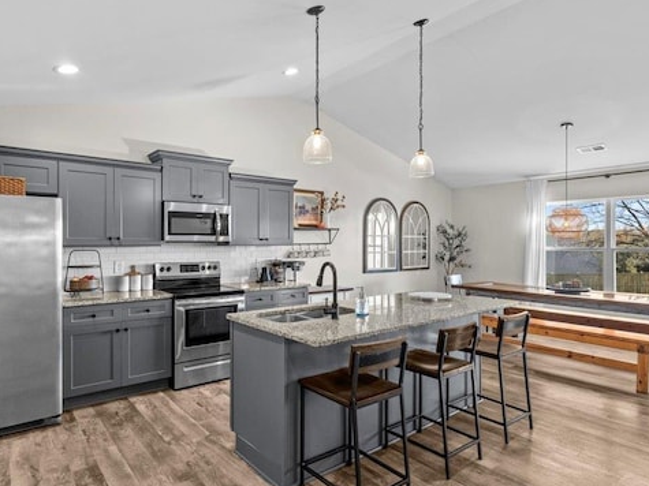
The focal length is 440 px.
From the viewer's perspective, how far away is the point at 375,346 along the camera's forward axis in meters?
2.32

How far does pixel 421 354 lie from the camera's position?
3.11 metres

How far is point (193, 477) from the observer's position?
2.63 meters

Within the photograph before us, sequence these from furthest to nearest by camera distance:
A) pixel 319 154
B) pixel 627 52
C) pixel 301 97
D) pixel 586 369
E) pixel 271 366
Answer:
pixel 301 97 > pixel 586 369 > pixel 627 52 > pixel 319 154 > pixel 271 366

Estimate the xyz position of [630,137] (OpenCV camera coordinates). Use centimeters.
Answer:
(358, -125, 542)

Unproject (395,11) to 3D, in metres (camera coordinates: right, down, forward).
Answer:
(0.52, -1.73, 3.29)

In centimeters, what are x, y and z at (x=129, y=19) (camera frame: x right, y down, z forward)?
(-114, -130, 245)

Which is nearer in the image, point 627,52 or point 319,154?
point 319,154

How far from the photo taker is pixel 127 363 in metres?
3.86

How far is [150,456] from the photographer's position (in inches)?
113

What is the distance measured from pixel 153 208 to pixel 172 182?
0.35 m

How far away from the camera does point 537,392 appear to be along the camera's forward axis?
14.2ft

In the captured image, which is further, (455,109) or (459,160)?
(459,160)

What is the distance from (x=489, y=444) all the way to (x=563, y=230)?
9.35 ft

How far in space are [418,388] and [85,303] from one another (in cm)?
282

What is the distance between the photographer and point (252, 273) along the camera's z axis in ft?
18.3

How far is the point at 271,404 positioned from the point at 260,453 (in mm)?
365

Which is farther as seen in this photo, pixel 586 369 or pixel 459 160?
pixel 459 160

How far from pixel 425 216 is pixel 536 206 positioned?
174 centimetres

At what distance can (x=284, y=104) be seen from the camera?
19.7ft

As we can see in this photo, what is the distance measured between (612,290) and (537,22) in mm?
4389

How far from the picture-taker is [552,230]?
5.16 metres

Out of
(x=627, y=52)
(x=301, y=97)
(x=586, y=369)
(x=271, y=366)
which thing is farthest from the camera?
(x=301, y=97)
